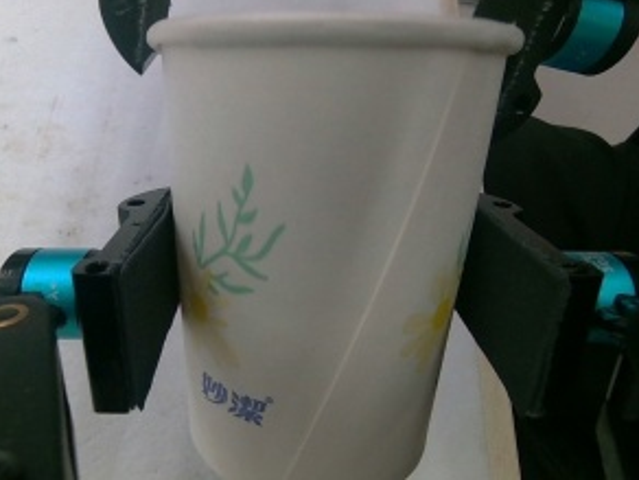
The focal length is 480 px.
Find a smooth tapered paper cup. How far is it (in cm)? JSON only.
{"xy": [322, 261], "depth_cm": 6.5}
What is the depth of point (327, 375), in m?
0.07
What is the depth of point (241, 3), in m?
0.22
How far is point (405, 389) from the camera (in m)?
0.07
